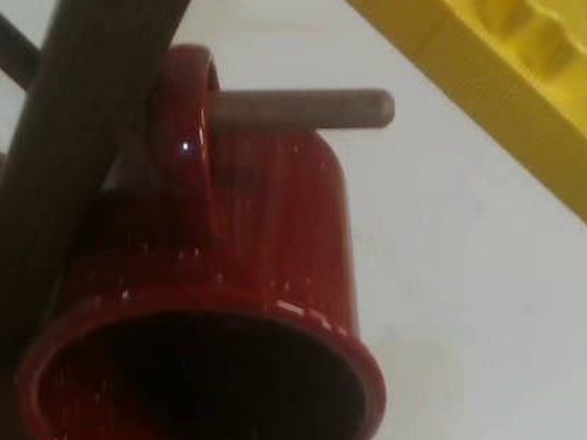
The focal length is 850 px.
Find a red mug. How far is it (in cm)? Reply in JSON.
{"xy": [203, 329], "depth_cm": 29.1}
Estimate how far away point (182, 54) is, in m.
0.203
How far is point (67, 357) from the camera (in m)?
0.241
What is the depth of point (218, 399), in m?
0.276
